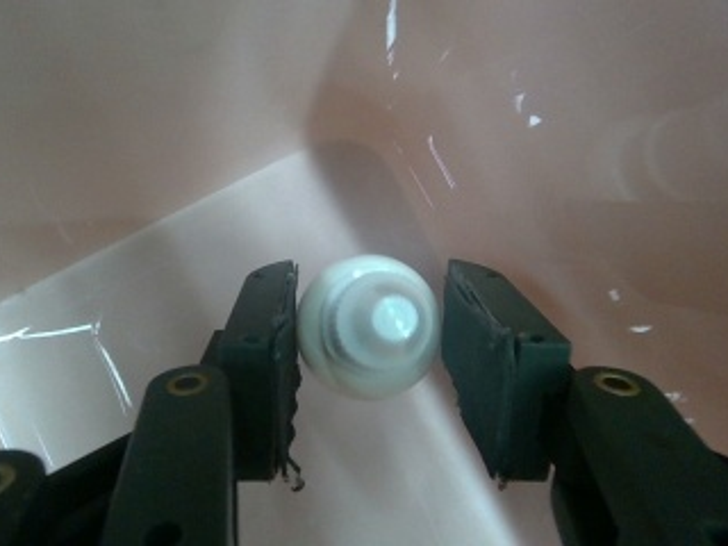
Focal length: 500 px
Of the two, pixel (535, 196) and the white round-capped bottle near (371, 328), which is closest to the camera? Tell me briefly.
The white round-capped bottle near (371, 328), it seems.

Of the two, pixel (458, 85) and pixel (167, 135), which is closest to the camera? Tell me briefly.
Pixel (167, 135), it seems.

Of the two, pixel (303, 490) and pixel (278, 410), which is closest to the camera? Tell me briefly.
Pixel (278, 410), it seems.

Of the two, pixel (371, 44) and pixel (251, 447), which is closest to the camera? Tell me briefly.
Pixel (251, 447), it seems.

Give an estimate of the distance between pixel (251, 447) and the white round-capped bottle near (371, 328). Tell me briefly.
I'd say 1.0 inches.

